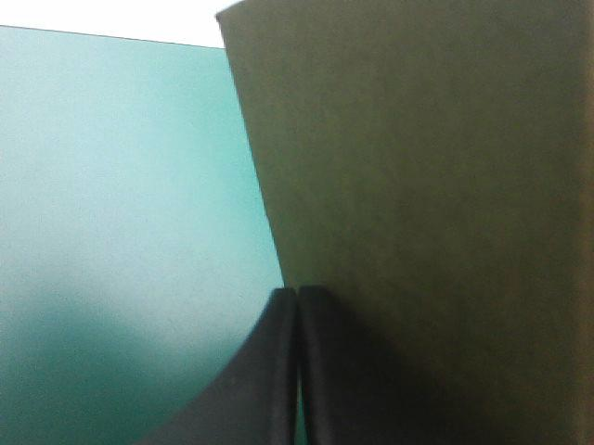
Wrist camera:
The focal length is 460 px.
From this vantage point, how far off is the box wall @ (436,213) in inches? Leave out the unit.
2.4
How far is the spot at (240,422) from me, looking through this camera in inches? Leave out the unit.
2.5
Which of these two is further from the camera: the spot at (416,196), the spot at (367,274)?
spot at (367,274)
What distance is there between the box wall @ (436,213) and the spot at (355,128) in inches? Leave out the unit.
0.8
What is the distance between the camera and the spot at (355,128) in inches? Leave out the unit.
2.9
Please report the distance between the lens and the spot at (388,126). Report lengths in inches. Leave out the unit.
2.6
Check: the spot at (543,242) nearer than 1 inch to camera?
No
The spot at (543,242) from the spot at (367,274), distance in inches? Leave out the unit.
1.7
